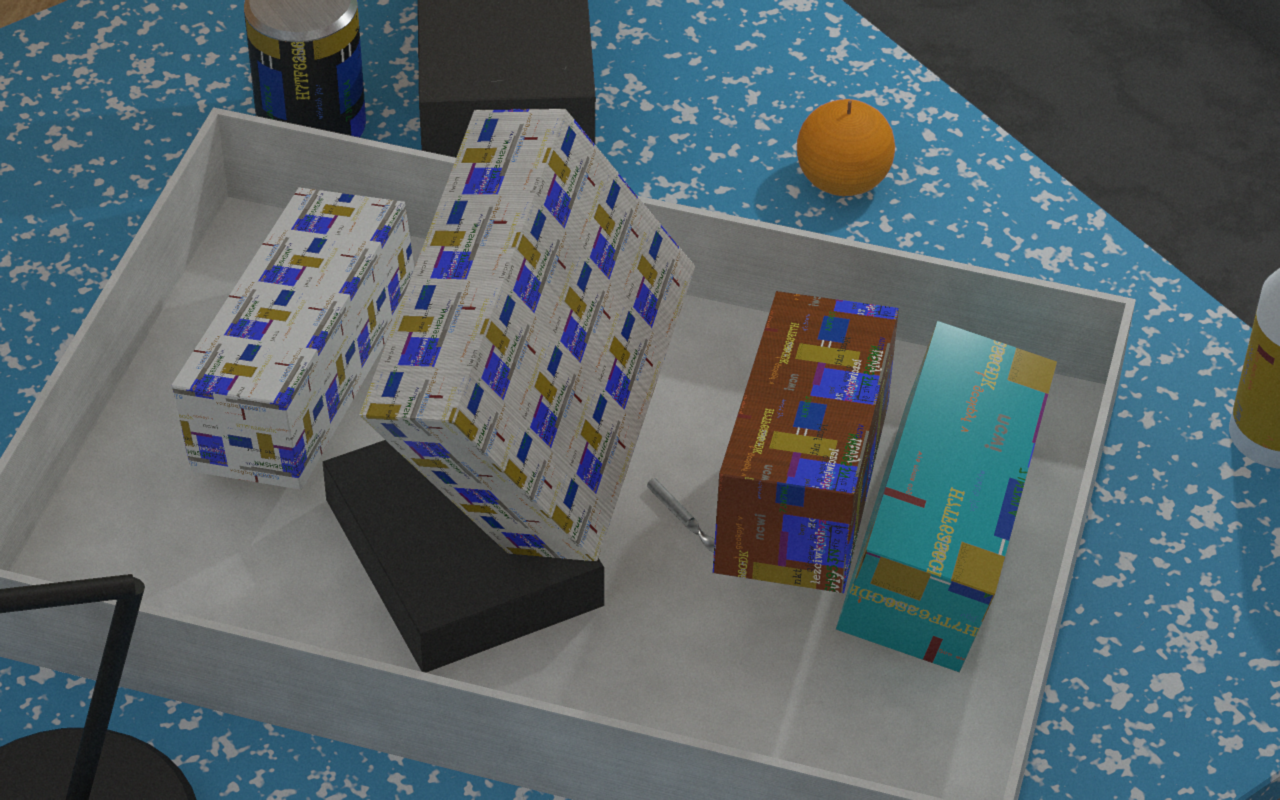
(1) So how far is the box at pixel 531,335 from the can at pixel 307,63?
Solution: 1.3 feet
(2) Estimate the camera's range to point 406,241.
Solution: 5.8 feet
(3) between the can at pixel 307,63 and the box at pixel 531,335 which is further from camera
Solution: the can
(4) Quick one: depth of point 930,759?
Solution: 5.1 feet
